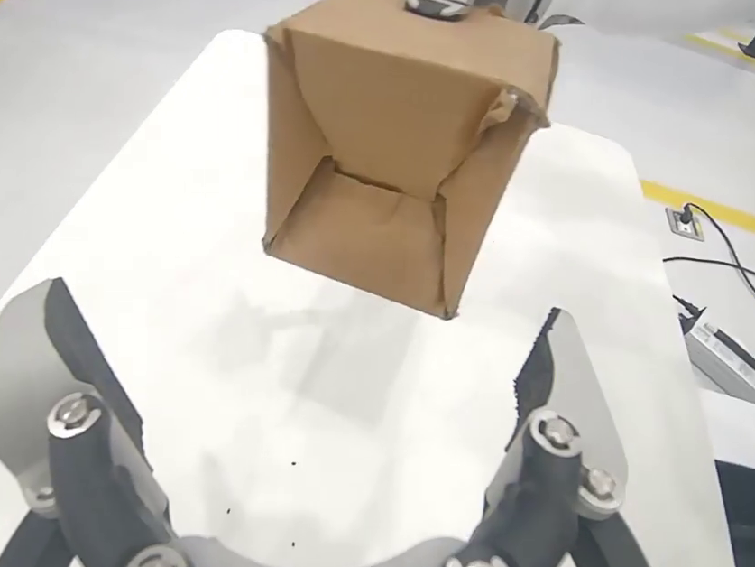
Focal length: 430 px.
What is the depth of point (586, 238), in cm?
46.8
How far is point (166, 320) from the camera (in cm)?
33.9
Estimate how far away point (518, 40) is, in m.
0.131
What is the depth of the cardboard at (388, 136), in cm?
12.5
